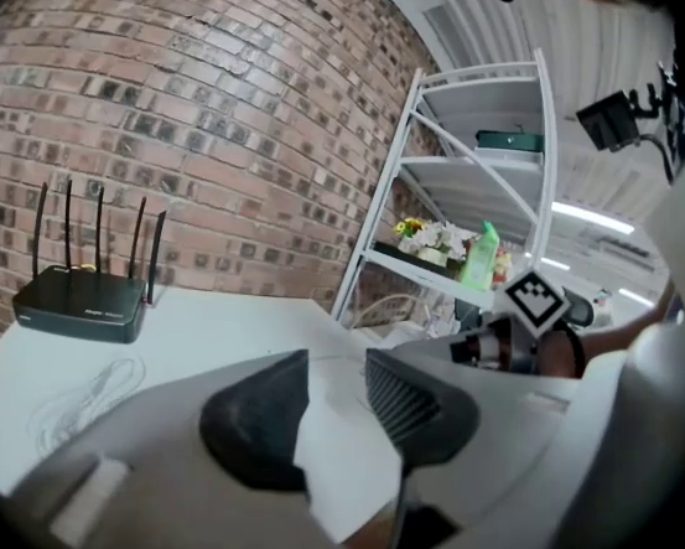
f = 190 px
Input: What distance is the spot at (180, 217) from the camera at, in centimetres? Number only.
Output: 35.9
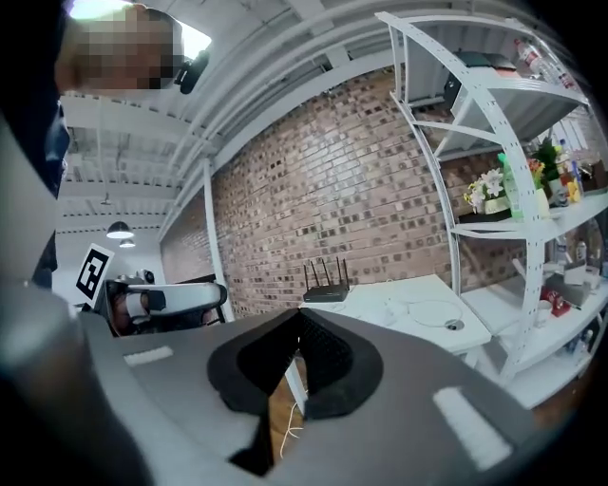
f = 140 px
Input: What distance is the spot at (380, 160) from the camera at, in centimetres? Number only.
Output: 78.6
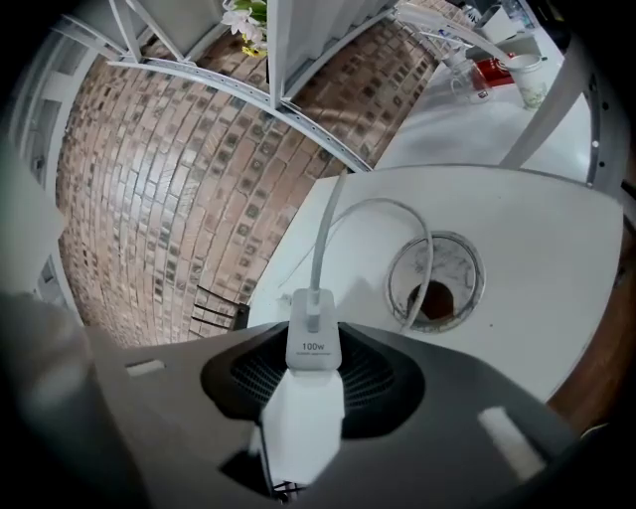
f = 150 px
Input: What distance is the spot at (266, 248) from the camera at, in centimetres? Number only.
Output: 57.8
